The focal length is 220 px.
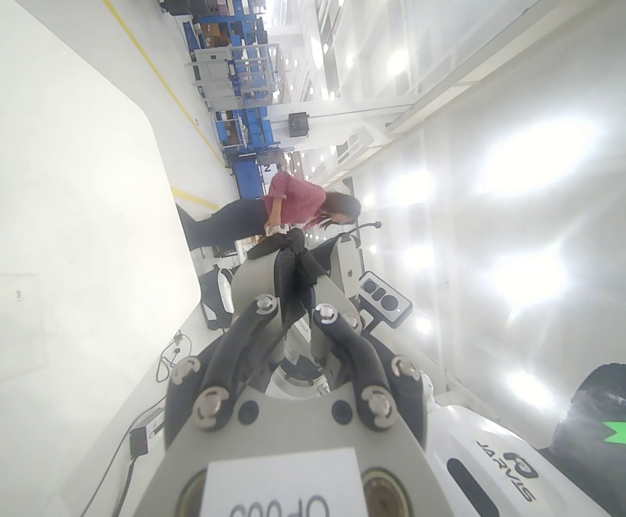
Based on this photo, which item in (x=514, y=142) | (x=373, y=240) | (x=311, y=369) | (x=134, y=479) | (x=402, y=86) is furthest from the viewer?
(x=373, y=240)

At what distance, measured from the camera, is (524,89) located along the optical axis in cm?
280.8

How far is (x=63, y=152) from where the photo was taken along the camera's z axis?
0.339 meters

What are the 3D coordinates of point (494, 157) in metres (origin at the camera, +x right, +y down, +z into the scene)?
(2.844, -1.456, 3.212)

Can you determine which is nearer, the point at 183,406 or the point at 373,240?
the point at 183,406

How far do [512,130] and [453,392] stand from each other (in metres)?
4.659

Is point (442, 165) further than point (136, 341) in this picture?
Yes

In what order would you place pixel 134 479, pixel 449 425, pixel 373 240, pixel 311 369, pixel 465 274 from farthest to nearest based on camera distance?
pixel 373 240 → pixel 465 274 → pixel 134 479 → pixel 449 425 → pixel 311 369

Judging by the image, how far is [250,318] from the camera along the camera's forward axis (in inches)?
3.61

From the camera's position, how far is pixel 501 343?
136.37 inches

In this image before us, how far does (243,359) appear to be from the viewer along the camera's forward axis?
0.079 meters

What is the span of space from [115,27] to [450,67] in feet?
14.237

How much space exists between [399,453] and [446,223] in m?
4.858

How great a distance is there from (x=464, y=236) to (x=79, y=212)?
4.680 m

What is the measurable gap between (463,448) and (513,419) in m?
4.950

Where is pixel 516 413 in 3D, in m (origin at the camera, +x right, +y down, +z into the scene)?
(3.360, 2.437, 3.397)

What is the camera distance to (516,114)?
9.550 feet

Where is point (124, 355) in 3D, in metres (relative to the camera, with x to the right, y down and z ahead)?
(-0.300, 0.168, 0.370)

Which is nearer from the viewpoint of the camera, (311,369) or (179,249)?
(311,369)

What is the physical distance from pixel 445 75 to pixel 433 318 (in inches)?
172.27

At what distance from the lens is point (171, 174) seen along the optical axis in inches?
95.45

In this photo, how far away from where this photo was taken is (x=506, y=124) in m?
3.027

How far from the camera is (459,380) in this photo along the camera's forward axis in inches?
166.95
